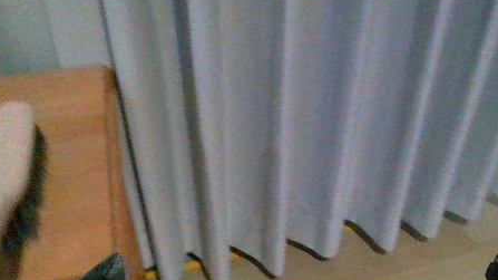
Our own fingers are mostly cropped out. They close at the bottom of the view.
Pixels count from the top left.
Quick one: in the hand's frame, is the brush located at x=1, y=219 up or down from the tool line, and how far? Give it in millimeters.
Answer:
97 down
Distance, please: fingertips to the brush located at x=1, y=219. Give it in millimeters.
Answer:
253
